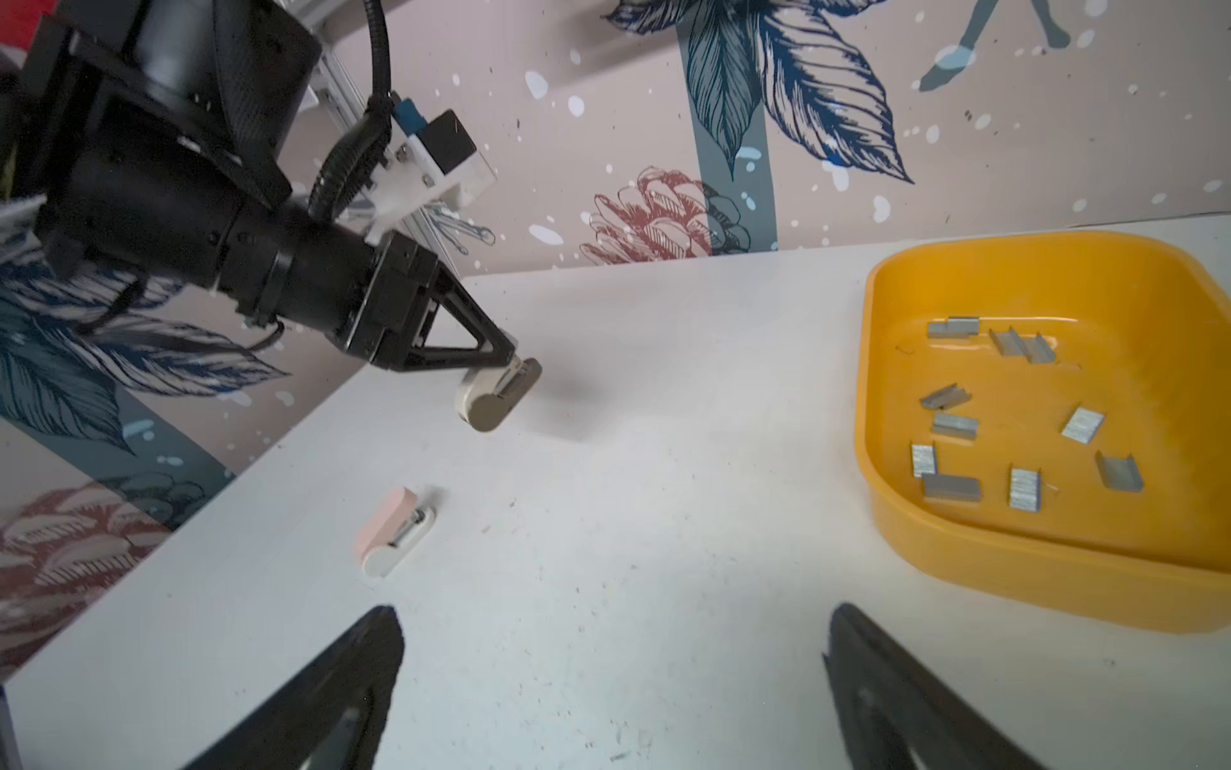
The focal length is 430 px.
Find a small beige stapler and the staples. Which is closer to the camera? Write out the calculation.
Small beige stapler: at (492, 400), depth ≈ 30.1 cm
Staples: at (1084, 424), depth ≈ 26.1 cm
Depths: 26.1 < 30.1
Answer: staples
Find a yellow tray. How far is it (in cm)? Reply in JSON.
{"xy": [1033, 566], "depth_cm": 18.1}
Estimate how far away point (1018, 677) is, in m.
0.196
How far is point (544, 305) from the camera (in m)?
0.635
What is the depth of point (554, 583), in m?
0.306
